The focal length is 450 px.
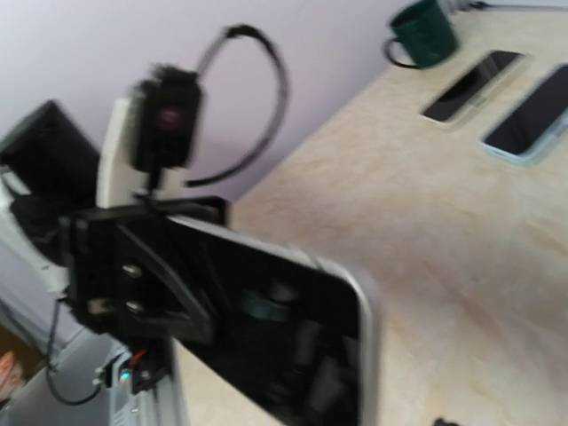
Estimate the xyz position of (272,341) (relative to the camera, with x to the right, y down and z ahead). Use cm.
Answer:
(-0.3, 4.7, 16.2)

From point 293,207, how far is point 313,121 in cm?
23.4

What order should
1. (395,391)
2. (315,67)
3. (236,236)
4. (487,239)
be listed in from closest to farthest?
(236,236) < (395,391) < (487,239) < (315,67)

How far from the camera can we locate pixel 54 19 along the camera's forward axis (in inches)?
24.75

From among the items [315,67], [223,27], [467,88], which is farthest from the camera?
[315,67]

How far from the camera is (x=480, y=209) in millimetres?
409

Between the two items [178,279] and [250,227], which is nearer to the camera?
[178,279]

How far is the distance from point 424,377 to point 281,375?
0.212 meters

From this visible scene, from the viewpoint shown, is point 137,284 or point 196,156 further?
point 196,156

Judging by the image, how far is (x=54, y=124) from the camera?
27.4 centimetres

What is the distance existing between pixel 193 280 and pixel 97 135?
0.598 m

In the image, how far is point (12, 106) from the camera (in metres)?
0.658

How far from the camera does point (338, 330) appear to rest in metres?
0.131

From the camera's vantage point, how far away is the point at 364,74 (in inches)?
31.69

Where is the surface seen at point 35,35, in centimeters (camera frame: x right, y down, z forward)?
(-38.3, -27.8, 62.9)

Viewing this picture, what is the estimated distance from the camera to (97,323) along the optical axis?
9.64 inches

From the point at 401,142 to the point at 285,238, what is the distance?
199 mm

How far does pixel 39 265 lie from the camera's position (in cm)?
50.5

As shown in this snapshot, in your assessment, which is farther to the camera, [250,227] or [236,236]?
[250,227]

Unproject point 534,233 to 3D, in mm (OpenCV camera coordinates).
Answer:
(214, 17, 349)

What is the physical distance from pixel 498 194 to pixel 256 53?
48.3 cm

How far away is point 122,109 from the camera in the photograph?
8.93 inches

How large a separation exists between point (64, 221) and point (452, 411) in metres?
0.281
